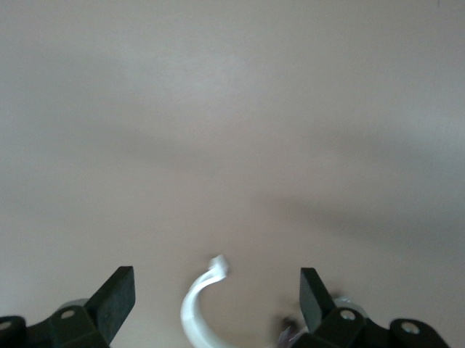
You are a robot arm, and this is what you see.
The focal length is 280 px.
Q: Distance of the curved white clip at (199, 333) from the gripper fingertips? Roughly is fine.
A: approximately 13 inches
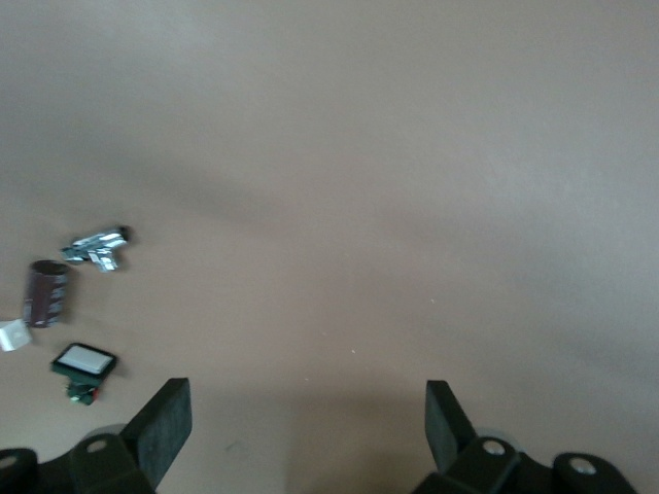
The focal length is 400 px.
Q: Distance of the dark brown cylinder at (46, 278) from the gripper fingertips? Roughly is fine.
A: approximately 13 inches
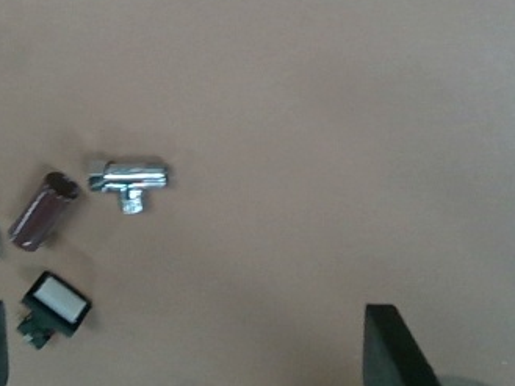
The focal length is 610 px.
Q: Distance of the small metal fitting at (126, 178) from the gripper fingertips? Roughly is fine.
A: approximately 12 inches
